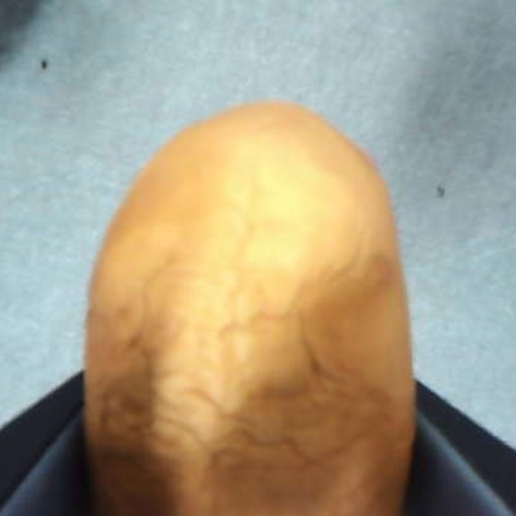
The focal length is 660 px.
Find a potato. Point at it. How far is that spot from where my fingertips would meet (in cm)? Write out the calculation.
Where the fingertips would meet: at (253, 375), depth: about 13.4 cm
Potato: at (250, 410), depth: about 8.0 cm
Forward = object depth - fingertip depth = 8.0 - 13.4 = -5.4 cm
Right of the fingertips: about 0.0 cm
Down from the fingertips: about -0.6 cm
Total distance = sqrt(forward^2 + right^2 + down^2) = sqrt((-5.4)^2 + 0.0^2 + (-0.6)^2) = 5.4 cm
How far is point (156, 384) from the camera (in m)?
0.083
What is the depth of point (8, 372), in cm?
32.0
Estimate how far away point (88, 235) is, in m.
0.319
